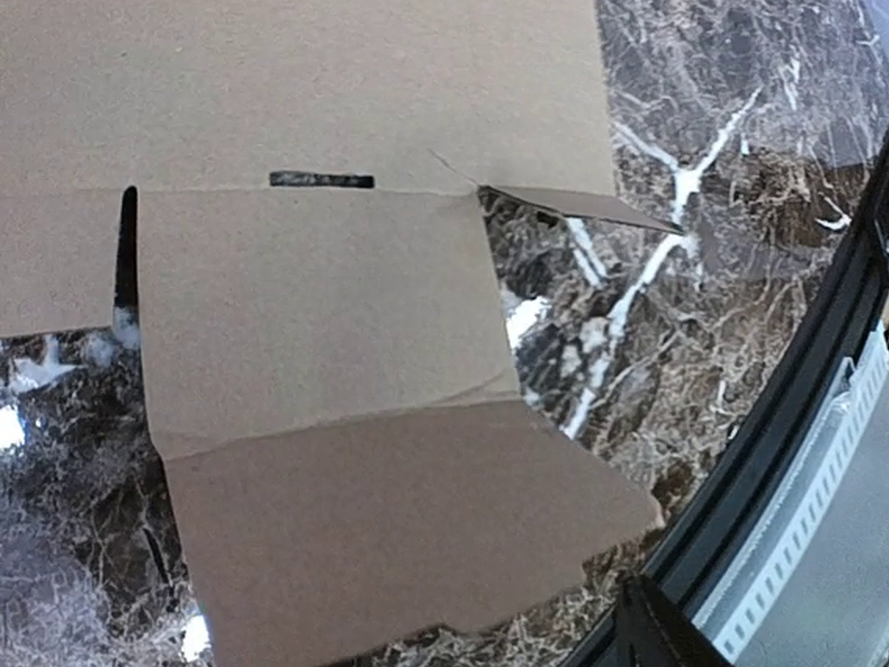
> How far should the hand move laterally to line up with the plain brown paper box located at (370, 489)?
left by 2.8 centimetres
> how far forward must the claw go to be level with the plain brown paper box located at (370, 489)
2.2 centimetres
